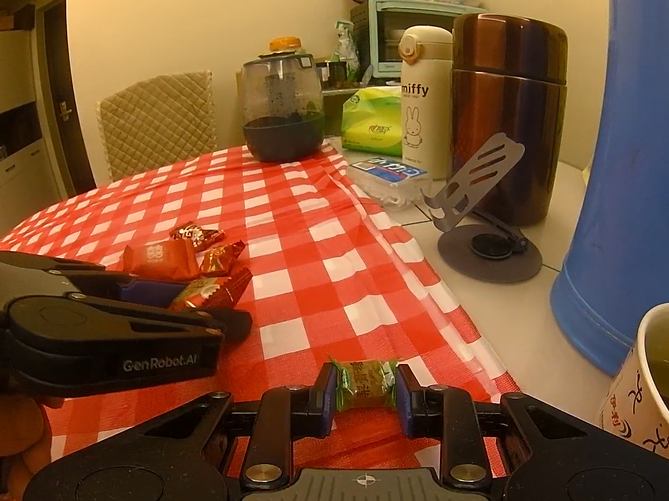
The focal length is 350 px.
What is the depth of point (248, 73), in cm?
41.8
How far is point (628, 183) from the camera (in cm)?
13.6
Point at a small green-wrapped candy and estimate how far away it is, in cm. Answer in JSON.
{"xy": [367, 381], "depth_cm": 14.5}
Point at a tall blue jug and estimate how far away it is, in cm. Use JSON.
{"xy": [658, 230], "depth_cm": 12.4}
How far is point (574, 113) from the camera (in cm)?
77.1
